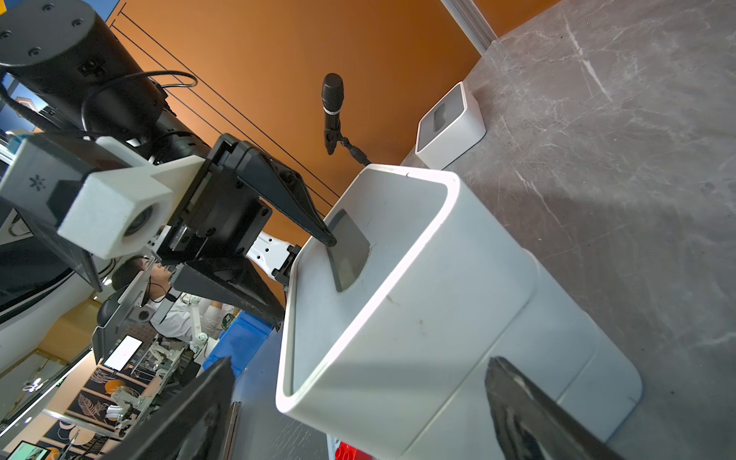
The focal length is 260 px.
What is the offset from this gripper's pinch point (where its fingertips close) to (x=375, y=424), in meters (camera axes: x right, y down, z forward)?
(0.006, 0.030, 0.016)

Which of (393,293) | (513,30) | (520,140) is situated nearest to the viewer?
(393,293)

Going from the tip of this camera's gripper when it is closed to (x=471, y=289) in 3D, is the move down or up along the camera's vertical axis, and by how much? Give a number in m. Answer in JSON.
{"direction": "up", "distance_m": 0.026}

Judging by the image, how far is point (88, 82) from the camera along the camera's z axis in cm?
15.7

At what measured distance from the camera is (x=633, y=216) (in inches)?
8.43

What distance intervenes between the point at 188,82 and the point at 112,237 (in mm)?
712

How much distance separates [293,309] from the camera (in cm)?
16.7

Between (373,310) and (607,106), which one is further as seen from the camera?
(607,106)

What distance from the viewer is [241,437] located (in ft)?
1.820

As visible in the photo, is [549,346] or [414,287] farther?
[549,346]

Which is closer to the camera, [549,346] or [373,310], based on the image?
[373,310]

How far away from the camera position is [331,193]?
0.801 meters

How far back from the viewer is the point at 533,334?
122mm

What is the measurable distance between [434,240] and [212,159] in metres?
0.168

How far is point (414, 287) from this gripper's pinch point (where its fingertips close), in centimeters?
3.5

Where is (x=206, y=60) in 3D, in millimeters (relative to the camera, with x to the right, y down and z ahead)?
(-392, -389, 655)

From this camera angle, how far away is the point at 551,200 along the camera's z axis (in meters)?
0.286

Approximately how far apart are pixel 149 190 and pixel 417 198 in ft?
0.416

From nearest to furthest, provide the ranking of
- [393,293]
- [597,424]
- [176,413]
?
[176,413] < [393,293] < [597,424]

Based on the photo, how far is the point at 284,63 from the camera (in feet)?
2.271

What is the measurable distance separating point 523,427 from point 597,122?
13.89 inches

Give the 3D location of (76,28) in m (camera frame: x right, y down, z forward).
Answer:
(-0.168, -0.108, 0.152)

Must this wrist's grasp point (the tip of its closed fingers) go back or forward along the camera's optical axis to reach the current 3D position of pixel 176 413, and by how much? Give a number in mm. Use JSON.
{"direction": "back", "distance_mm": 29}

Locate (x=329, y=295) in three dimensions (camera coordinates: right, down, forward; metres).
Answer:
(-0.017, 0.036, 0.142)

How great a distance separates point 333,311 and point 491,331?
7.3 cm

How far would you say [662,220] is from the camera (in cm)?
19.7

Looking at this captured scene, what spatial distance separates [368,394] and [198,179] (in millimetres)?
172
